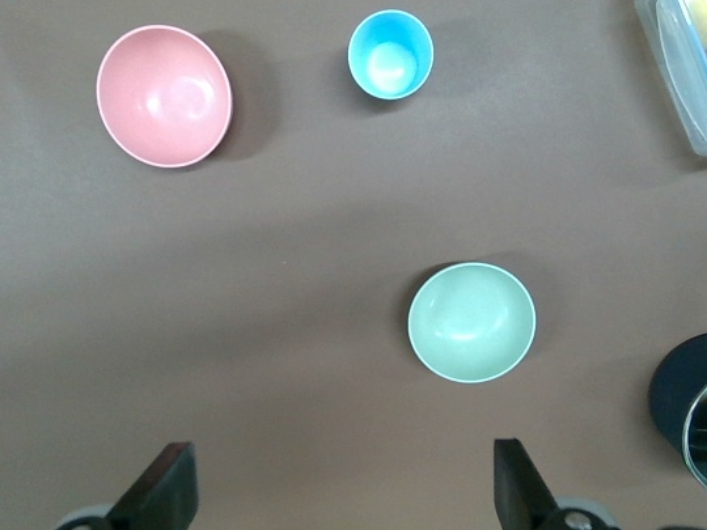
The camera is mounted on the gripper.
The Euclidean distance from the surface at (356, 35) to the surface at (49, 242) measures 0.426 m.
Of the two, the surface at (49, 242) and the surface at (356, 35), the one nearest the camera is the surface at (356, 35).
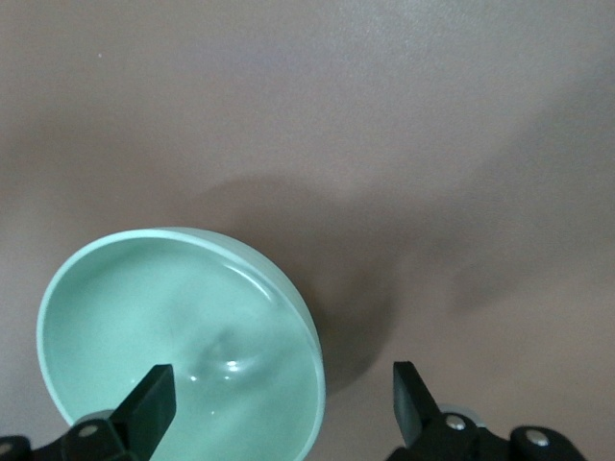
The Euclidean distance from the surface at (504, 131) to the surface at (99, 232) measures 0.216 m.
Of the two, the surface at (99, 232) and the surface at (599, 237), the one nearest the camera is the surface at (599, 237).
